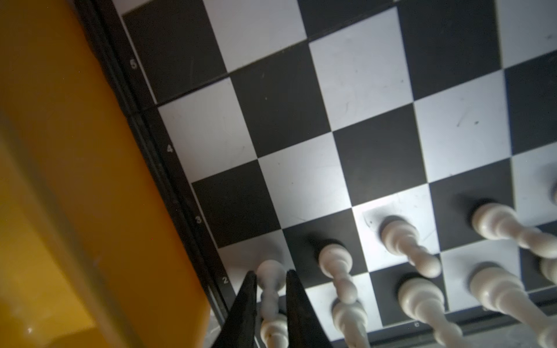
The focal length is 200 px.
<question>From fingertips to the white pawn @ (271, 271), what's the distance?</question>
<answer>0.5 cm.</answer>
